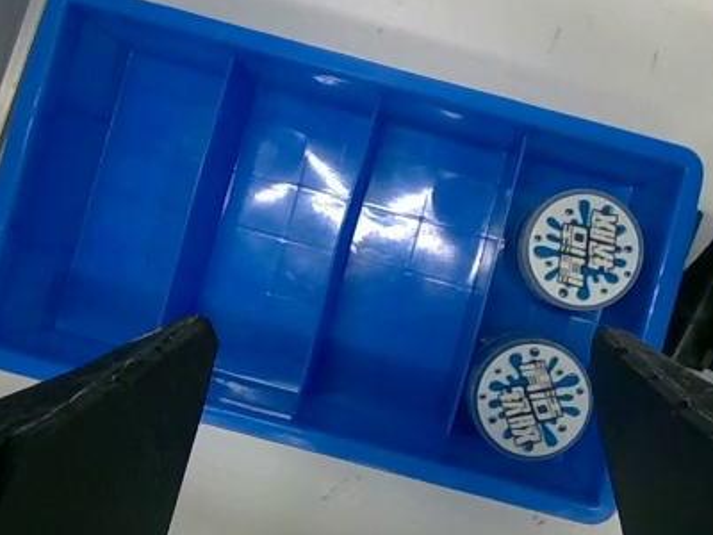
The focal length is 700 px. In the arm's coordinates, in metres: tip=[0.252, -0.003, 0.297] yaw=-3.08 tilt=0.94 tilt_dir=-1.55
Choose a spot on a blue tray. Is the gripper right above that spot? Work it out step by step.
Blue tray: pixel (321, 200)
Where the gripper would land: (394, 313)
Gap right in the image ~ -0.045 m
Gap up in the image ~ 0.069 m
Image right, in the arm's axes = (cos(yaw), sin(yaw)) = (cos(-3.08), sin(-3.08)) = (-0.998, -0.062)
Image up, in the arm's axes = (-sin(yaw), cos(yaw)) = (0.062, -0.998)
Move = gap right * image right + gap up * image up = -0.045 * (-0.998, -0.062) + 0.069 * (0.062, -0.998) = (0.049, -0.066) m
Goal = tip + move = (0.252, -0.003) + (0.049, -0.066) = (0.301, -0.069) m
Length of the move = sqrt(0.049**2 + (-0.066)**2) = 0.082 m
Lined up (within 0.02 m)? 0.082 >= 0.02, so no
